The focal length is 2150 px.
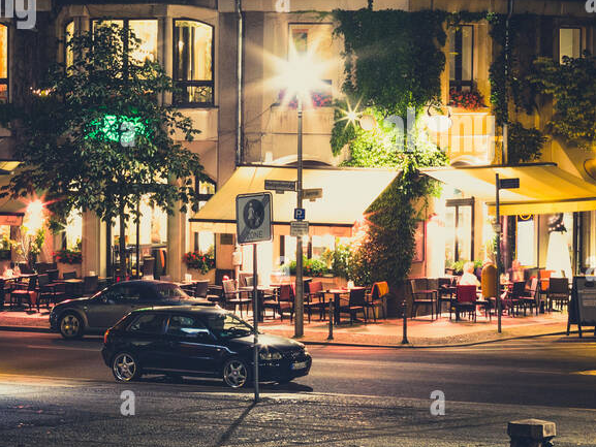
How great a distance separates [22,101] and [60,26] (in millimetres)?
2395

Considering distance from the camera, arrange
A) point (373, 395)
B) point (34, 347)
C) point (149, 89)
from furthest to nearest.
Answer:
point (149, 89) > point (34, 347) > point (373, 395)

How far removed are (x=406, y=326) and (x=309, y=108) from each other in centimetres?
1129

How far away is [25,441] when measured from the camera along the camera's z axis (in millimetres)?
28842

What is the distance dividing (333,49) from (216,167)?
4767 mm

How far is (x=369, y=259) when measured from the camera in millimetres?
54244

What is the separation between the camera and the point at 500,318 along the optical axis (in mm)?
48384

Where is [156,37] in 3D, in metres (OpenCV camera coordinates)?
(-3.91, -5.15, 59.71)

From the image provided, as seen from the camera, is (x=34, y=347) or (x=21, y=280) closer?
(x=34, y=347)

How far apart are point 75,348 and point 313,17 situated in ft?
50.3

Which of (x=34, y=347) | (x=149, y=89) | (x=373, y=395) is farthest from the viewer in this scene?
(x=149, y=89)

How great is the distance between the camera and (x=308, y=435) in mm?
29550

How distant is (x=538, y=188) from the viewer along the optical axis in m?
56.0

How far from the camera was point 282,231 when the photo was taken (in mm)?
55377

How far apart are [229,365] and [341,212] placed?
53.7ft

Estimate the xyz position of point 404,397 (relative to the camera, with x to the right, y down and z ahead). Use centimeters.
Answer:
(171, 280, 3449)

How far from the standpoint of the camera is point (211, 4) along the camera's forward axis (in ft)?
193

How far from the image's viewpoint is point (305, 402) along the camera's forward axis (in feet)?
112

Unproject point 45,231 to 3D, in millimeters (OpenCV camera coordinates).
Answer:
(-6998, 225, 60322)

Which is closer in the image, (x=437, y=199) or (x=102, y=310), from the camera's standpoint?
(x=102, y=310)

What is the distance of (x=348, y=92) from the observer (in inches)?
2221

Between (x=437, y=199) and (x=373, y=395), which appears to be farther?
(x=437, y=199)

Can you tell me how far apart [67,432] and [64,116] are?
2634cm
